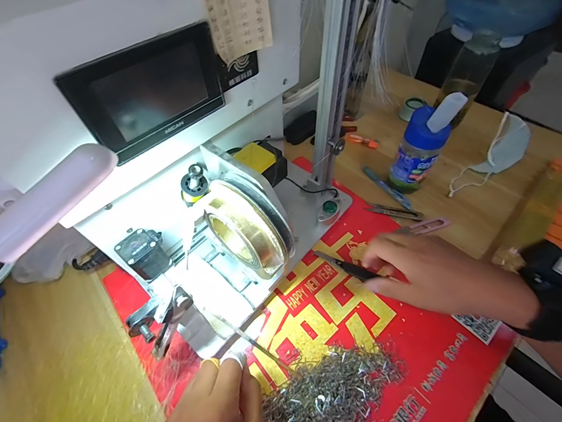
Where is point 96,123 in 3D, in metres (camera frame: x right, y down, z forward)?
(-0.153, -0.073, 0.218)

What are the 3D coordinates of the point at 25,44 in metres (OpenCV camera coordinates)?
(-0.164, -0.107, 0.169)

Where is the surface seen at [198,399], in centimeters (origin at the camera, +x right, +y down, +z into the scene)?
(-7.4, 16.9, 23.5)

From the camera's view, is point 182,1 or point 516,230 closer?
point 182,1

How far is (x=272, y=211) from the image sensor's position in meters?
0.26

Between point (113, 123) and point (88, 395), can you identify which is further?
point (88, 395)

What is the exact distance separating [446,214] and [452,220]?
0.02m

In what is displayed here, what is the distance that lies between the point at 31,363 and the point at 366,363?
45.3cm

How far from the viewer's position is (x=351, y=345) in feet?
1.17

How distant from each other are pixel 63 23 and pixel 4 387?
0.45 meters

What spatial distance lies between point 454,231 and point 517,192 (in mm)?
173

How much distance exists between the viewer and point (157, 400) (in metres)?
0.33

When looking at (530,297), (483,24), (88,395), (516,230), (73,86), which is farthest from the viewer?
(483,24)

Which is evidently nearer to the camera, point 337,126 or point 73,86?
point 73,86

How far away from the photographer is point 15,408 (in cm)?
32.9

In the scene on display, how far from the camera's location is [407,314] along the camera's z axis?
37.7 cm

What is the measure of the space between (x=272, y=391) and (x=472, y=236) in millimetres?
401

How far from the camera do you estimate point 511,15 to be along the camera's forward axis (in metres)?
0.67

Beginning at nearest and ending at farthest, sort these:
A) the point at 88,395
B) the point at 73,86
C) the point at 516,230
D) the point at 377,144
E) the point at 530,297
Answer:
the point at 73,86 < the point at 530,297 < the point at 88,395 < the point at 516,230 < the point at 377,144

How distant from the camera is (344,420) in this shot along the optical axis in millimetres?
305

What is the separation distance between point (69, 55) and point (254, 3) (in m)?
0.18

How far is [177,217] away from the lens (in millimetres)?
404

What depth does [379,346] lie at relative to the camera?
35.6 cm
